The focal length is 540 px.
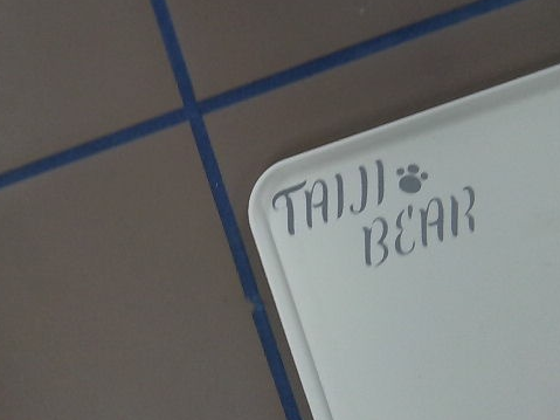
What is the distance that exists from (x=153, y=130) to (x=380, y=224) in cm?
16.1

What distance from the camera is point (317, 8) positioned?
1.146 ft

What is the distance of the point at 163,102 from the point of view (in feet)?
1.169

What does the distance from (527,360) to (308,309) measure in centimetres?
14.6

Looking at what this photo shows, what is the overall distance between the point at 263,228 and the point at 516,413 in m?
0.204

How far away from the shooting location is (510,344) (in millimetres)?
355

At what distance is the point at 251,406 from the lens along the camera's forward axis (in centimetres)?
36.6

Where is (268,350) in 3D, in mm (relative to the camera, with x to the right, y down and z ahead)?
(-8, 94, 363)

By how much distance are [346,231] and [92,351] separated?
190 millimetres

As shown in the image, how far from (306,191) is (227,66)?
9.6 centimetres

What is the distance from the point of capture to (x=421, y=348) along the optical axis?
0.357m

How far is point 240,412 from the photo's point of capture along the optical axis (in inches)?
14.42

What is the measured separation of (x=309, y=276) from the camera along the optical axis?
1.170 feet

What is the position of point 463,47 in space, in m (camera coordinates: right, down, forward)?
(0.116, -0.102, 0.346)

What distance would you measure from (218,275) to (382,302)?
11.0 cm

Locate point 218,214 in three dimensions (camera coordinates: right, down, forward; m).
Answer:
(-0.041, 0.003, 0.359)

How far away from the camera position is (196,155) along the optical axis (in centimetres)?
35.8

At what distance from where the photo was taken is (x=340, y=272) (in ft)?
1.171
